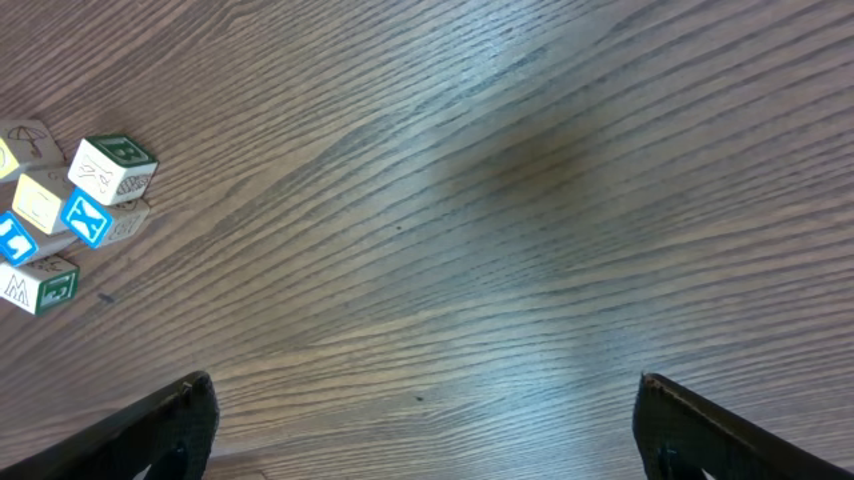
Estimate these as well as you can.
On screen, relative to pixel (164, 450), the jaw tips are higher.
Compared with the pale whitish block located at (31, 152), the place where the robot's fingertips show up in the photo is lower.
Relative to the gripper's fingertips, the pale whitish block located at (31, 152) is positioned 25.0 centimetres left, 0.8 centimetres up and 19.7 centimetres forward.
